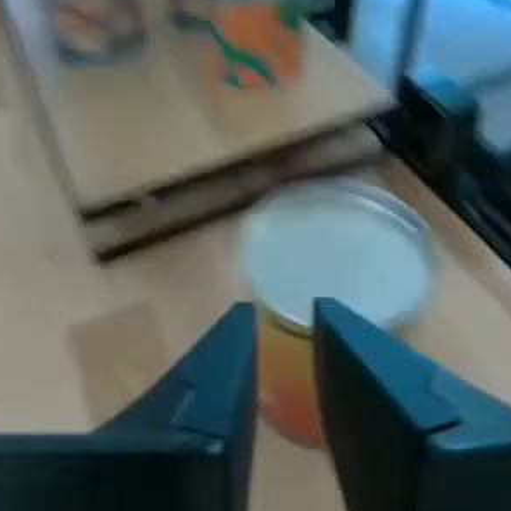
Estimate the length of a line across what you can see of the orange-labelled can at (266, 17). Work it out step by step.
Actual size ≈ 5.5 cm
Edges: (211, 17), (302, 17)
Size in the image = 302 − 211 = 91 px
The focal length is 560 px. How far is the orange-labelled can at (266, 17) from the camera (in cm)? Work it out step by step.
Depth = focal length × actual size ÷ size in the image = 560 × 5.5 ÷ 91 = 33.8 cm
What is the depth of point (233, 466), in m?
0.062
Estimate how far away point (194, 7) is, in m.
0.401
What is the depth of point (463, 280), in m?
0.308
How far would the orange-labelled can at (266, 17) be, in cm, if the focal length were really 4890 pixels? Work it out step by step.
Depth = focal length × actual size ÷ size in the image = 4890 × 5.5 ÷ 91 = 295.5 cm
